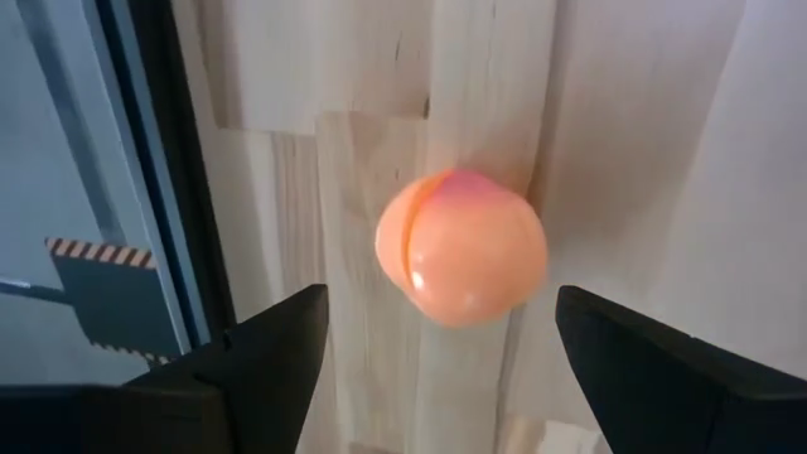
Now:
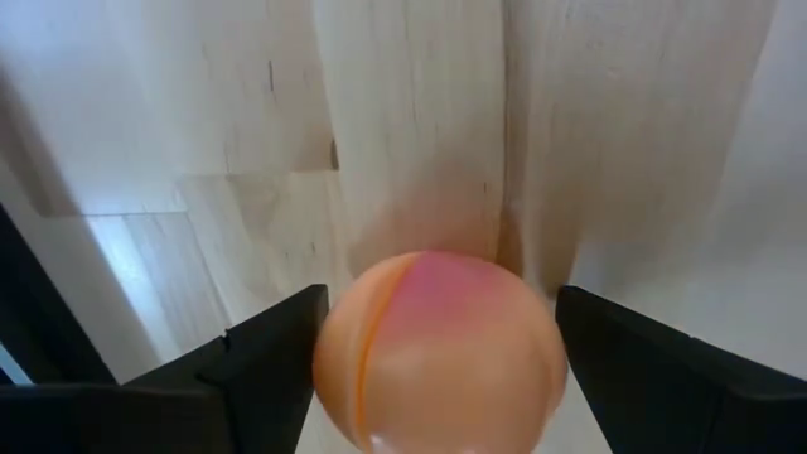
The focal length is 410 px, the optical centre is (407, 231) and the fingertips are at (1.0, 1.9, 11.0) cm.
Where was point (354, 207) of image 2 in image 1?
[435, 149]
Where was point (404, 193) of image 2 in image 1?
[469, 143]
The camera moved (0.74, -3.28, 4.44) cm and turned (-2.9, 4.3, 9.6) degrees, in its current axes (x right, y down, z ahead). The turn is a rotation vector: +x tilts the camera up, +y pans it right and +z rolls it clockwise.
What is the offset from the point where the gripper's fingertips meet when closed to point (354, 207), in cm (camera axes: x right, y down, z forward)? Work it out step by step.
In image 1: (435, 149)
Lens distortion: small
Corrected for the turn = (435, 149) rotated by (2.9, -4.3, -9.6) degrees = (389, 126)
Shift in y = 126 − 207 = -81 px
Pixels from centre = 126 − 231 = -105 px
Depth = (focal length × move down − pixels from centre × move ahead) ÷ shift = (410 × (-3.28) − (-105) × 4.44) ÷ (-81) = (-1344.8 − (-466.2)) ÷ (-81) = -878.6 ÷ (-81) = 10.8 cm
Right of the camera = (x − centre x) × depth ÷ focal length = (354 − 407) × 10.8 ÷ 410 = -1.4 cm
Down from the camera = (y − centre y) × depth ÷ focal length = (207 − 231) × 10.8 ÷ 410 = -0.6 cm
From the fingertips = (right, down, depth) − fingertips = (-1.4, -0.6, 10.8) − (1.0, 1.9, 11.0) = (-2.4, -2.5, -0.2) cm
Between the fingers? no
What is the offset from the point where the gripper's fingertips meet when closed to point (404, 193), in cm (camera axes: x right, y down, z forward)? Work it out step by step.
In image 1: (469, 143)
Lens distortion: small
Corrected for the turn = (469, 143) rotated by (2.9, -4.3, -9.6) degrees = (421, 115)
Shift in y = 115 − 193 = -78 px
Pixels from centre = 115 − 231 = -116 px
Depth = (focal length × move down − pixels from centre × move ahead) ÷ shift = (410 × (-3.28) − (-116) × 4.44) ÷ (-78) = (-1344.8 − (-515.04)) ÷ (-78) = -829.76 ÷ (-78) = 10.6 cm
Right of the camera = (x − centre x) × depth ÷ focal length = (404 − 407) × 10.6 ÷ 410 = -0.1 cm
Down from the camera = (y − centre y) × depth ÷ focal length = (193 − 231) × 10.6 ÷ 410 = -1.0 cm
From the fingertips = (right, down, depth) − fingertips = (-0.1, -1.0, 10.6) − (1.0, 1.9, 11.0) = (-1.1, -2.9, -0.4) cm
Between the fingers? no
